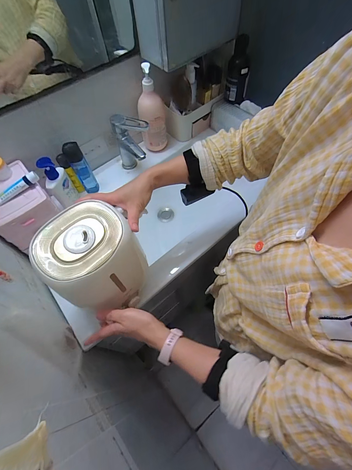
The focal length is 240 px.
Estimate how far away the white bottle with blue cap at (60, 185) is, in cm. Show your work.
Endpoints: (42, 156), (70, 205)
True size: about 15.4 cm
Apparent size = sqrt((70 - 42)^2 + (205 - 156)^2) = 56 px
Distance = focal length * true size / apparent size = 240 * 15.4 / 56 = 66.0 cm
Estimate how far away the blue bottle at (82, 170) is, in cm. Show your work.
Endpoints: (66, 142), (95, 192)
True size: about 16.6 cm
Apparent size = sqrt((95 - 66)^2 + (192 - 142)^2) = 58 px
Distance = focal length * true size / apparent size = 240 * 16.6 / 58 = 68.7 cm
